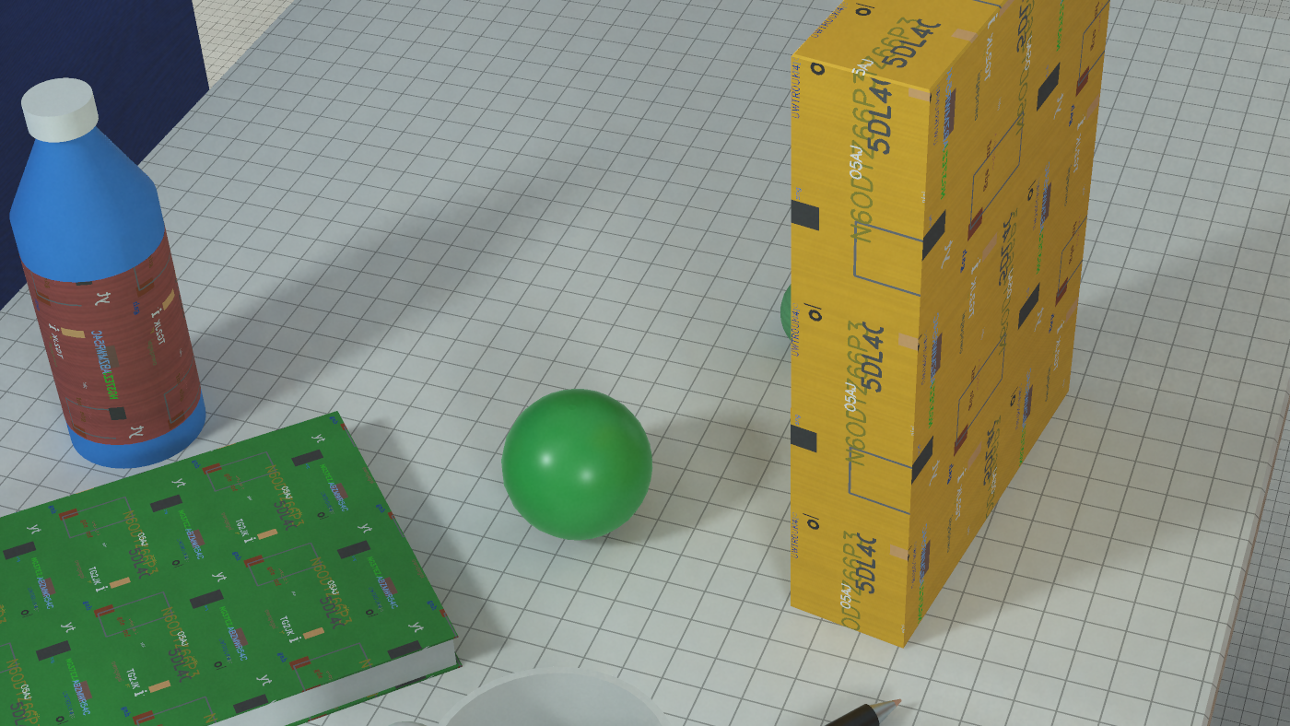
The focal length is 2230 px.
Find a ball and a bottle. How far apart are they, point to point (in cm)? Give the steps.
Ball: at (577, 464), depth ≈ 95.3 cm
Bottle: at (103, 286), depth ≈ 97.9 cm
Difference across the image ≈ 22.2 cm
Depth difference = 97.9 − 95.3 = 2.6 cm
Distance = √(difference across the image² + depth difference²) = √(22.2² + 2.6²) = 22.4 cm
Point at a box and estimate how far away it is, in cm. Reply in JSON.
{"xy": [929, 281], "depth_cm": 82.1}
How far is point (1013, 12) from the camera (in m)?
0.81
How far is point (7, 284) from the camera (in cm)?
147.9
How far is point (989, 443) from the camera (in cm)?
96.1
